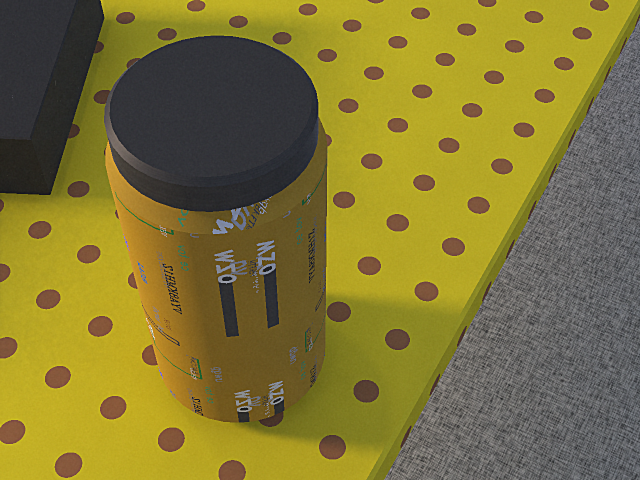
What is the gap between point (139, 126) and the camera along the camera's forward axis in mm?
279

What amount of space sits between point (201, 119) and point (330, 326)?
0.504 feet

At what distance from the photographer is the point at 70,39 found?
475 mm

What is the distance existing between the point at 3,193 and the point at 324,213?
20.9cm

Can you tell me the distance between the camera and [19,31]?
469 mm

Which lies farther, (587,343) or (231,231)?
(587,343)

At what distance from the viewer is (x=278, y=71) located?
0.294 metres

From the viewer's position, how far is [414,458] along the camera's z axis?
1.161 meters

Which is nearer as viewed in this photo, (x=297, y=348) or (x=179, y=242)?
(x=179, y=242)

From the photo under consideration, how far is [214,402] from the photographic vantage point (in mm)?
364

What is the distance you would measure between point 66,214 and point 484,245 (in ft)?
0.646

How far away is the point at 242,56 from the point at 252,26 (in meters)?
0.243

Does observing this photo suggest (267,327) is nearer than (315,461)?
Yes

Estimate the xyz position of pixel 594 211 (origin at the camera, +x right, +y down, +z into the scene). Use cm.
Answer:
(40.7, -4.2, 140.2)

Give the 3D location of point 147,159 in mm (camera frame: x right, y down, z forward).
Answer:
(-49, -23, 271)

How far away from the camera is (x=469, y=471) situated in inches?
45.29

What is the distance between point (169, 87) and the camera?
0.949 feet
